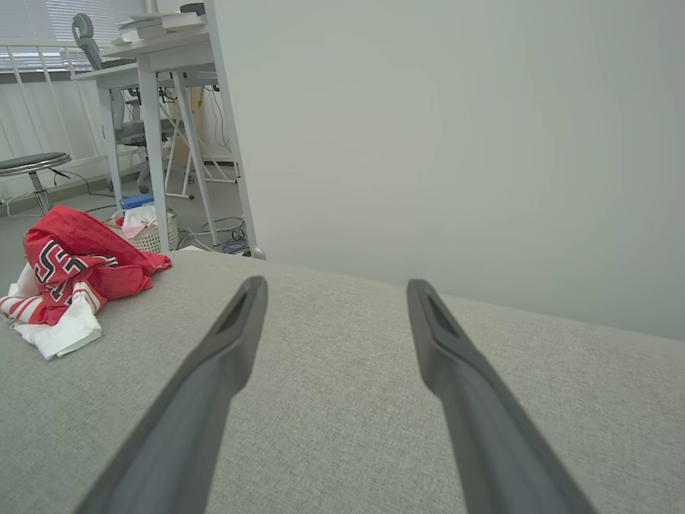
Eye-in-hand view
Is the spot at (487,112) further back in the scene than the garment at (65,281)? Answer yes or no.
yes
Is the spot at (528,220) further back in the scene than the spot at (149,123)? Answer yes or no.
no
Is the spot at (411,64) further back in the scene than the spot at (673,142)? Answer yes or no.
yes
Depth to the spot at (322,43), please. A rough figure will do.
about 0.58 meters
Estimate the distance from the camera to the spot at (322,98). A rough figure will do.
about 0.63 meters
I need the actual distance from the garment at (65,281) to the spot at (322,43), not the on-screen one. A rough figure will do.
about 0.52 meters
Distance from the spot at (673,142) to the spot at (322,98)? A rough figure will do.
about 0.51 meters
